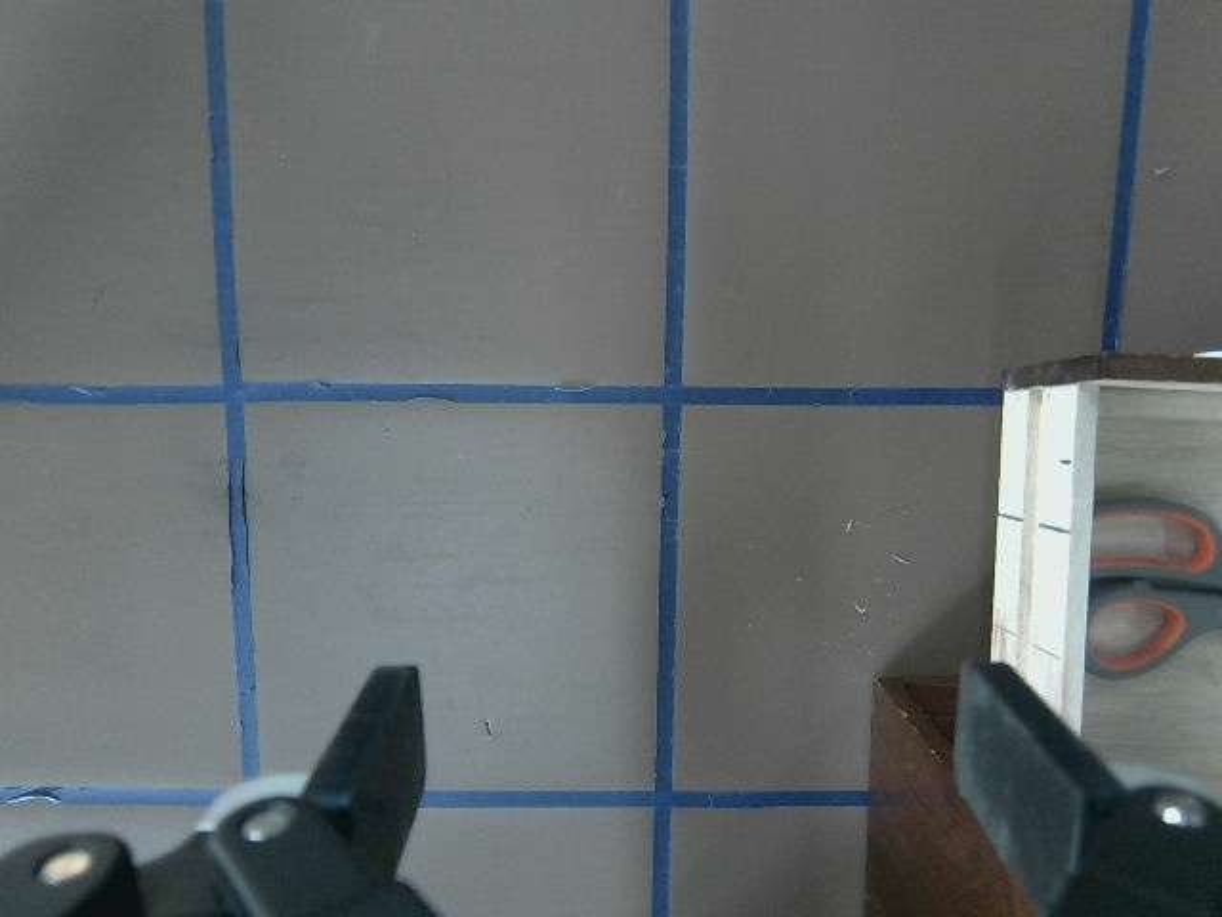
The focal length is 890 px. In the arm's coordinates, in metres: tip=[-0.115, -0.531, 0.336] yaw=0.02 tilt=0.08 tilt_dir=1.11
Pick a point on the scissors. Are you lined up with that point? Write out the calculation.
Scissors: pixel (1156, 554)
Going straight down, the gripper lands at: (640, 444)
Gap right in the image ~ 0.217 m
Gap up in the image ~ -0.038 m
Image right, in the arm's axes = (cos(yaw), sin(yaw)) = (cos(0.02), sin(0.02)) = (1.000, 0.020)
Image up, in the arm's axes = (-sin(yaw), cos(yaw)) = (-0.020, 1.000)
Move = gap right * image right + gap up * image up = 0.217 * (1.000, 0.020) + (-0.038) * (-0.020, 1.000) = (0.218, -0.034) m
New position = tip + move = (-0.115, -0.531) + (0.218, -0.034) = (0.103, -0.565) m
Distance to move = sqrt(0.218**2 + (-0.034)**2) = 0.221 m
Lined up (within 0.02 m)? 0.221 >= 0.02, so no
